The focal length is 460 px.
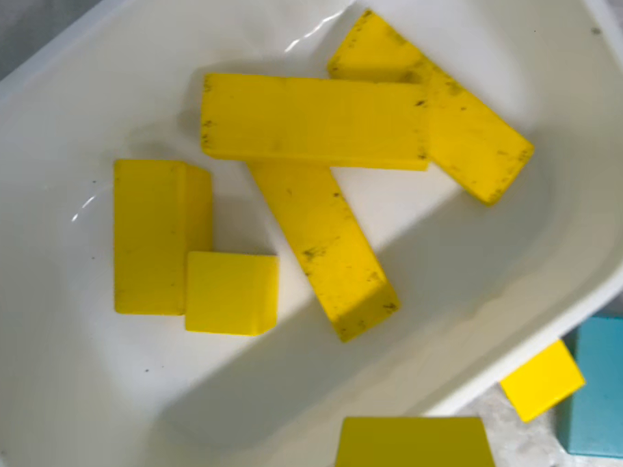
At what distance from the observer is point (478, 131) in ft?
0.61

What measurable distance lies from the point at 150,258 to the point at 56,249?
0.180 feet

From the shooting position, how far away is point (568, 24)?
150mm

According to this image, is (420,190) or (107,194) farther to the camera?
(107,194)

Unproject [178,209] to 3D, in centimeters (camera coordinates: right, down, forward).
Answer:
(-5.1, -0.8, 20.3)

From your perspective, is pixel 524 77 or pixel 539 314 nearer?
pixel 539 314

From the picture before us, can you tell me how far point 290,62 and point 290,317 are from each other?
0.11 meters

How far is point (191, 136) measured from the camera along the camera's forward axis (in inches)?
8.95

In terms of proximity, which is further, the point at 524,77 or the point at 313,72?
the point at 313,72

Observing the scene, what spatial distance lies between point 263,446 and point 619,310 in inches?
6.98

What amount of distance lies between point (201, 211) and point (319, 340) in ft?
0.24

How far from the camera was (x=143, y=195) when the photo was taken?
0.676 feet

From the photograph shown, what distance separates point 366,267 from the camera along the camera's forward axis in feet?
0.65

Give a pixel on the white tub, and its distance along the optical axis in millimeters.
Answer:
[59, 393], 210 millimeters

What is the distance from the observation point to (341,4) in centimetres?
21.0

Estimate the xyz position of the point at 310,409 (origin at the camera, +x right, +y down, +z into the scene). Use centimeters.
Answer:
(0.0, 7.8, 21.7)

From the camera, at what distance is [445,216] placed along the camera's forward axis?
0.20 m

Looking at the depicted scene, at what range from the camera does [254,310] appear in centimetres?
19.6
